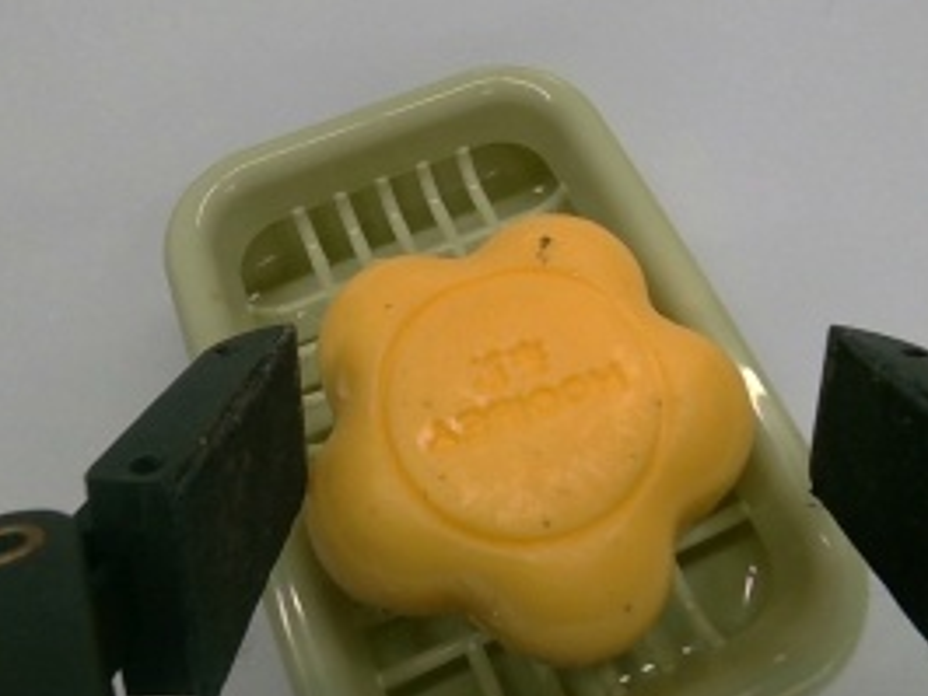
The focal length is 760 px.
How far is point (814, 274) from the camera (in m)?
0.166
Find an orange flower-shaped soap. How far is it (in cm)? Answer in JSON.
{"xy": [534, 428], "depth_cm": 10.0}
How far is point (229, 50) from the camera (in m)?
0.193
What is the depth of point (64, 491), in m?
0.150
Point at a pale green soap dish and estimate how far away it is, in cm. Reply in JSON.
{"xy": [264, 229], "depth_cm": 14.7}
